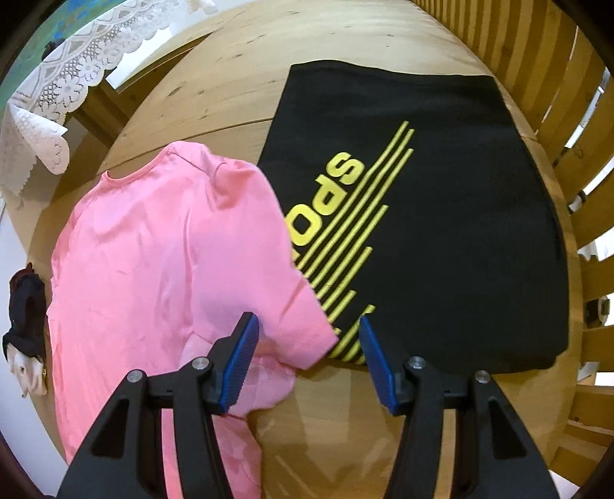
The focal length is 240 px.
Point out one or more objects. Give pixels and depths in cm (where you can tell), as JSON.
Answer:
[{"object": "white lace cloth", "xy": [57, 96]}, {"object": "pink T-shirt", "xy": [165, 261], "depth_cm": 17.5}, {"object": "folded black shirt", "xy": [441, 214], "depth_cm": 13.2}, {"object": "wooden slatted railing", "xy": [567, 114]}]

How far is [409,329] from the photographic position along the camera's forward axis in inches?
4.64

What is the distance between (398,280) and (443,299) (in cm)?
2.9

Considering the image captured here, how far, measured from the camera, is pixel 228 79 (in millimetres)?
274

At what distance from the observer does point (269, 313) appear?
0.412 ft

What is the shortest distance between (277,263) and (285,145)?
0.099 metres

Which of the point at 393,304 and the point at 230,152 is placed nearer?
the point at 393,304

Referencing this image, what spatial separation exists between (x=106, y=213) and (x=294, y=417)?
0.327 metres

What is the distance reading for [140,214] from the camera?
0.204 metres

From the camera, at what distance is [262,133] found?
0.203 m

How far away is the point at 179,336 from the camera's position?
152 millimetres

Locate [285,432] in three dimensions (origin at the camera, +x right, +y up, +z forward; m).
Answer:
(-0.014, -0.111, 0.121)

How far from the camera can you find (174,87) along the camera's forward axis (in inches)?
13.05

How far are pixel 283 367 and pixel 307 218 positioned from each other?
0.095 metres

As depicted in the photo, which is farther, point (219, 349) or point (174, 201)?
point (174, 201)

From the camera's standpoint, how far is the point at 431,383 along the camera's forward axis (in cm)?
6.3

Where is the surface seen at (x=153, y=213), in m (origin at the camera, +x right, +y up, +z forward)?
(-0.153, 0.044, 0.197)

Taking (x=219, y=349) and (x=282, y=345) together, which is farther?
(x=282, y=345)
